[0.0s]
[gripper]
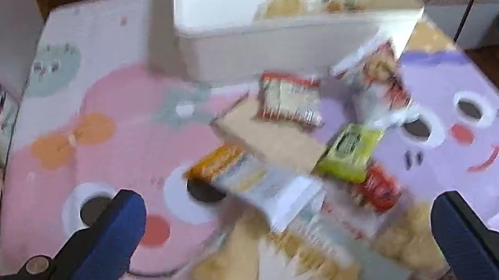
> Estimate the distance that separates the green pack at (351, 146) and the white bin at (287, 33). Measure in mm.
141
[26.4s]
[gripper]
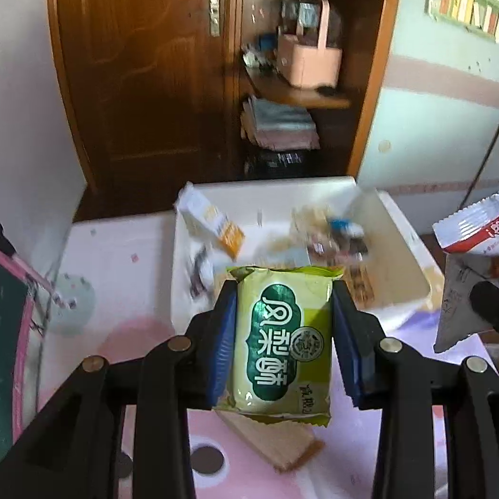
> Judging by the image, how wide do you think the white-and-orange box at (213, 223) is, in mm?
44
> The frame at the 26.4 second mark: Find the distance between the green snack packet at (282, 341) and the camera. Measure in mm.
96
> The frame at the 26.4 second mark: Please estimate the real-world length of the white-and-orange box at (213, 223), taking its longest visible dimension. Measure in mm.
126
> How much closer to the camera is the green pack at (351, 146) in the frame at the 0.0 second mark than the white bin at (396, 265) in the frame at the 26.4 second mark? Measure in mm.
75
